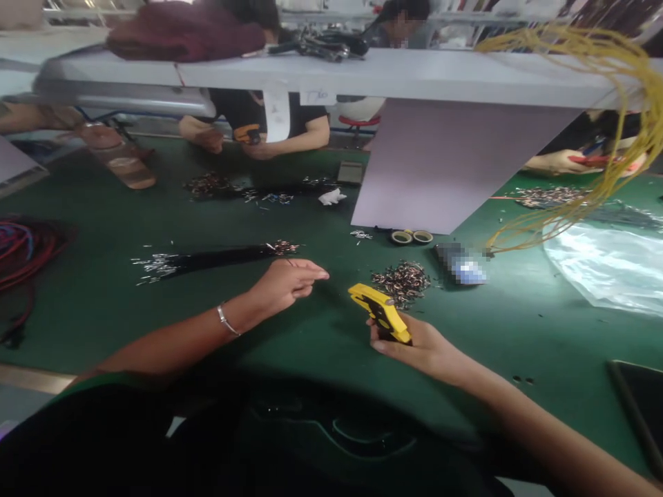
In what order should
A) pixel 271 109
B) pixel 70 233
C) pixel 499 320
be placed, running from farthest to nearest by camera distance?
pixel 70 233
pixel 499 320
pixel 271 109

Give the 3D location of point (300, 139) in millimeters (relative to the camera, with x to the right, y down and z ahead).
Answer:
(-104, -479, 732)

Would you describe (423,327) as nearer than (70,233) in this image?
Yes

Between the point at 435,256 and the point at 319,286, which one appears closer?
the point at 319,286

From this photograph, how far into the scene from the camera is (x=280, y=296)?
0.289 metres

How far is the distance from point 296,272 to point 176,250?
1.089 ft

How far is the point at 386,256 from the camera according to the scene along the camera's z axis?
48.0cm

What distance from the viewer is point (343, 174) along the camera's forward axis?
67.4 centimetres

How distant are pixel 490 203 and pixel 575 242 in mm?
215

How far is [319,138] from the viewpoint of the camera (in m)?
0.786

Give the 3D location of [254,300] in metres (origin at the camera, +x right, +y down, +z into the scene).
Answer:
(-0.101, 0.089, 0.278)

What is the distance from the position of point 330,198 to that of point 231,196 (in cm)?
27.0

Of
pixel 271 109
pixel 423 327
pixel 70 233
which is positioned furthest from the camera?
pixel 70 233

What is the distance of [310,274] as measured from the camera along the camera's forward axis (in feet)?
1.022

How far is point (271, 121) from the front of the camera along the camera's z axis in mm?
229

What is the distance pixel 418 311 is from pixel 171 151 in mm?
1035

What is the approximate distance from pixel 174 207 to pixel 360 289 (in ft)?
1.832

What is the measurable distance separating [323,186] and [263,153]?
0.233 m

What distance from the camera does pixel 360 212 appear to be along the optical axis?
1.625 ft

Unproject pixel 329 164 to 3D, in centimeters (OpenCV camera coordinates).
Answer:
(-1.0, -39.2, 77.7)

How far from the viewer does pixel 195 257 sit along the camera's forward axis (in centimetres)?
44.4

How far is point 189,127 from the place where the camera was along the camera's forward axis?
28.75 inches
